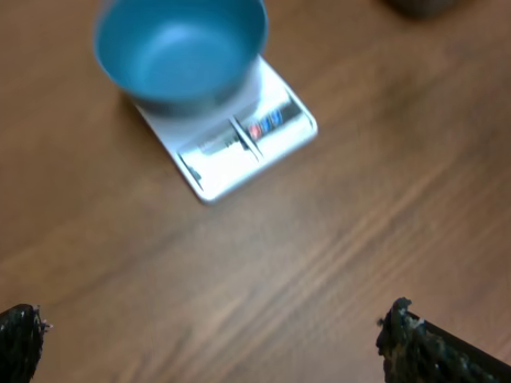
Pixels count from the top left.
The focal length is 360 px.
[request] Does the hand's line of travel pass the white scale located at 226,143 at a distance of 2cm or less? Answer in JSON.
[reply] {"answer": false}
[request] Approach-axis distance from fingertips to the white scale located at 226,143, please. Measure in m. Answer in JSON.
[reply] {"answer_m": 0.297}
